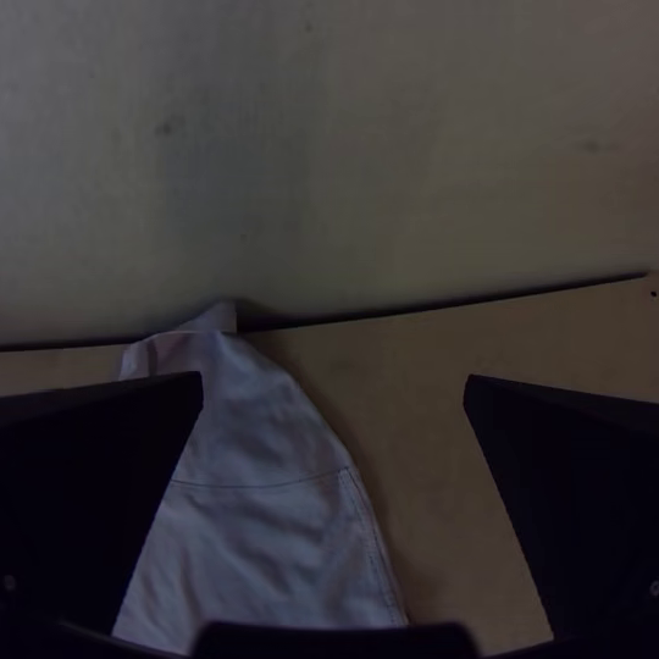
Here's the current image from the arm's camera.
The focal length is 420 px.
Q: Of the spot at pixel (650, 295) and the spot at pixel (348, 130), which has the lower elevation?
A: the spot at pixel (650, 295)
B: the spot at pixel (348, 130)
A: A
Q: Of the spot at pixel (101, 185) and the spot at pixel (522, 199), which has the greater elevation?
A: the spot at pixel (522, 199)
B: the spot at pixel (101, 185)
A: B
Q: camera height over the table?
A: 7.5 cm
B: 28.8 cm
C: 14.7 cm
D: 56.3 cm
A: B
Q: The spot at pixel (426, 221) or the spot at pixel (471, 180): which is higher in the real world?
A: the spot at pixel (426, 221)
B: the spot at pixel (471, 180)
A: B
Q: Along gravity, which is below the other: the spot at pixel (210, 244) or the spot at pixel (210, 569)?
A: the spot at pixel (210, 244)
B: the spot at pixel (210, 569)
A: B
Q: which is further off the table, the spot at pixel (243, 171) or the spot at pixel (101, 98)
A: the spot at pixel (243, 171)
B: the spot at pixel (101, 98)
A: B
